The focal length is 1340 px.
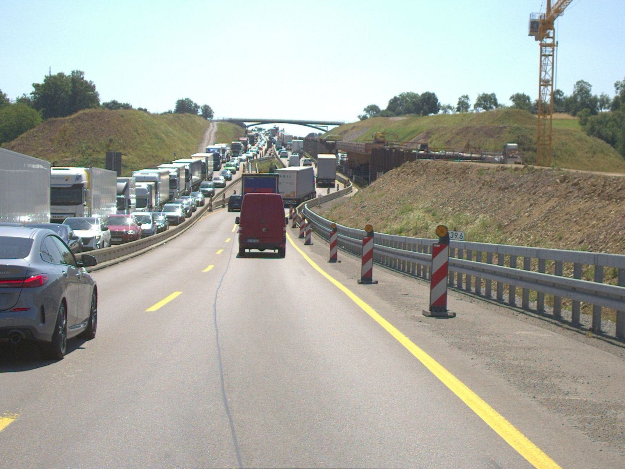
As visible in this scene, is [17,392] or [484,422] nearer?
[484,422]

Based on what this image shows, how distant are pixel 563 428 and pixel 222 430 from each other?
2.61 metres

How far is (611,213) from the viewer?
49.9 m

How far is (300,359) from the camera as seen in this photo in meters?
15.1

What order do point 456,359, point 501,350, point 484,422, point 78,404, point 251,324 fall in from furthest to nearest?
point 251,324 → point 501,350 → point 456,359 → point 78,404 → point 484,422

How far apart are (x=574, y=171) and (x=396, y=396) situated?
5869 centimetres

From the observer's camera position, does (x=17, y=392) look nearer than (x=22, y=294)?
Yes

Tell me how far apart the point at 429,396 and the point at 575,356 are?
15.6 feet

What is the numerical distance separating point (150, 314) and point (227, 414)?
453 inches

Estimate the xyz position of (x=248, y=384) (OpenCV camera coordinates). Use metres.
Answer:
(-0.60, 1.40, 12.59)

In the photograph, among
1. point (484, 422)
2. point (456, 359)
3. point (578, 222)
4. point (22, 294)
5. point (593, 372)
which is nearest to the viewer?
point (484, 422)

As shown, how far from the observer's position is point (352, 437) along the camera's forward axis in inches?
376

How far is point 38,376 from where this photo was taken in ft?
43.0

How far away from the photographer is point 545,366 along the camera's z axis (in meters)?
14.9

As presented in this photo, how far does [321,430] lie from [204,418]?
105 centimetres

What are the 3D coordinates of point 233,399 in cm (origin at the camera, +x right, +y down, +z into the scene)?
(-68, 141, 1153)

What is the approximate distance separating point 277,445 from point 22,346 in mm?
4256

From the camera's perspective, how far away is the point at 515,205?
68.9 m

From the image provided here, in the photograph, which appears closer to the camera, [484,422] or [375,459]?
[375,459]

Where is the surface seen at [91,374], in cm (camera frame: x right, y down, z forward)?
(-220, 138, 1329)

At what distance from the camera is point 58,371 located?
1333cm

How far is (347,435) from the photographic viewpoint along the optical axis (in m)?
9.68

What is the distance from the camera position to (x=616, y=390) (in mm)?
12807
